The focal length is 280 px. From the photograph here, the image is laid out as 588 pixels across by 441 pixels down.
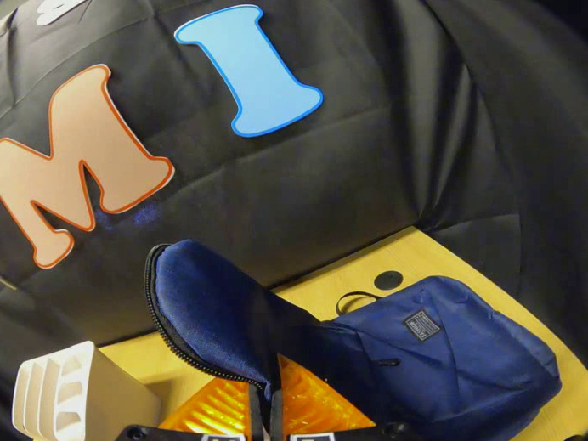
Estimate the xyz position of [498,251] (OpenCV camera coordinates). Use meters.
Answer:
(0.386, 0.053, 0.401)

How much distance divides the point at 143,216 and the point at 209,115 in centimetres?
21.1

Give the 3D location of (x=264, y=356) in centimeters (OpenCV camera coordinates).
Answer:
(-1.3, 7.3, 11.4)

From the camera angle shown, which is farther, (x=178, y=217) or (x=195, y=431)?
(x=178, y=217)

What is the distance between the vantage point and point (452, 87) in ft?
1.35

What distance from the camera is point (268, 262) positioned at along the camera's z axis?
497 mm

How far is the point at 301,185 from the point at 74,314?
2.020 feet

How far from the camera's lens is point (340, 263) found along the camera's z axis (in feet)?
1.79

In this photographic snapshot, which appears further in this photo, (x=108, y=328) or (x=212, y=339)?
(x=108, y=328)

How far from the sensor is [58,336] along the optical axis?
0.47m

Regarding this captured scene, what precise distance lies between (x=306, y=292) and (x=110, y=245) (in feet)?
1.26

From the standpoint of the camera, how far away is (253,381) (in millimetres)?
95

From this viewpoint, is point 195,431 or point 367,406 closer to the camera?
point 195,431

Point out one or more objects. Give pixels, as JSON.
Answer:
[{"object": "schoolbag", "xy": [438, 356]}, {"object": "bookshelf", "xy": [76, 399]}]

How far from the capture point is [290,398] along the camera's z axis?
87 millimetres

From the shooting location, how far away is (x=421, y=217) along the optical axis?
0.55 m

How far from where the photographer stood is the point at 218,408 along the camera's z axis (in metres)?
0.07

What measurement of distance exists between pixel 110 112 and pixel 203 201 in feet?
0.74
